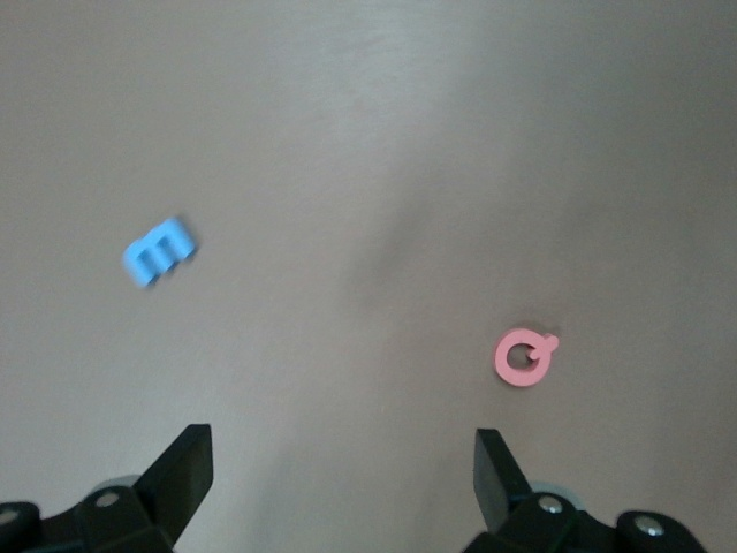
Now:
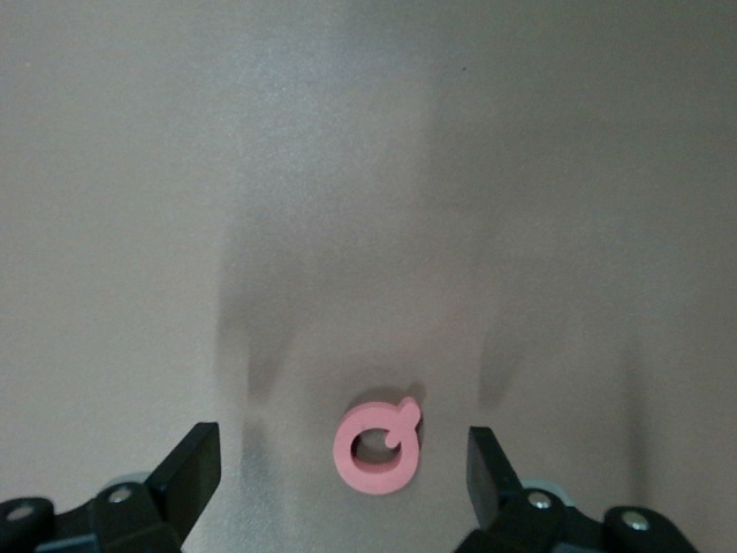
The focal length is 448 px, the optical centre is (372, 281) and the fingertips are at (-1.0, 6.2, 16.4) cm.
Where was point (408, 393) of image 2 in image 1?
[551, 331]
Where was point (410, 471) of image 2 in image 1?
[541, 375]
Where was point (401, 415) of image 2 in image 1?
[545, 341]
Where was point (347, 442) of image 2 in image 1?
[509, 347]
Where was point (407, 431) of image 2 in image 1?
[546, 352]
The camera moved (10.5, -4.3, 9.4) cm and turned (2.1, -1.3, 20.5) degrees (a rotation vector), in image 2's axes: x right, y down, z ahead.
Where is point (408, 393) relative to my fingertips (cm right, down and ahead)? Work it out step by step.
Same point in image 1: (551, 331)
Lens distortion: small
Corrected for the turn = (551, 331) rotated by (-2.1, 1.3, -20.5) degrees = (572, 279)
Disparity in x = 572 − 408 = 164 px
Pixels from centre = 572 − 372 = 200 px
Depth = (focal length × move right − pixels from centre × move ahead) / disparity = (448 × 10.5 − 200 × 9.4) / 164 = (4704 − 1880) / 164 = 2824 / 164 = 17.2 cm
Right of the camera = (x − centre x) × depth / focal length = (408 − 372) × 17.2 / 448 = 1.4 cm
Down from the camera = (y − centre y) × depth / focal length = (393 − 281) × 17.2 / 448 = 4.3 cm
Offset = (right, down, depth) − fingertips = (1.4, 4.3, 17.2) − (-1.0, 6.2, 16.4) = (2.4, -1.9, 0.8) cm
Would closing now pinch that exact spot? maybe
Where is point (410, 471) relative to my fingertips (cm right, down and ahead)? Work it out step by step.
Same point in image 1: (541, 375)
Lens distortion: small
Corrected for the turn = (541, 375) rotated by (-2.1, 1.3, -20.5) degrees = (579, 325)
Disparity in x = 579 − 410 = 169 px
Pixels from centre = 579 − 372 = 207 px
Depth = (focal length × move right − pixels from centre × move ahead) / disparity = (448 × 10.5 − 207 × 9.4) / 169 = (4704 − 1945.8) / 169 = 2758.2 / 169 = 16.3 cm
Right of the camera = (x − centre x) × depth / focal length = (410 − 372) × 16.3 / 448 = 1.4 cm
Down from the camera = (y − centre y) × depth / focal length = (471 − 281) × 16.3 / 448 = 6.9 cm
Offset = (right, down, depth) − fingertips = (1.4, 6.9, 16.3) − (-1.0, 6.2, 16.4) = (2.4, 0.7, -0.1) cm
Would closing now pinch that exact spot? maybe
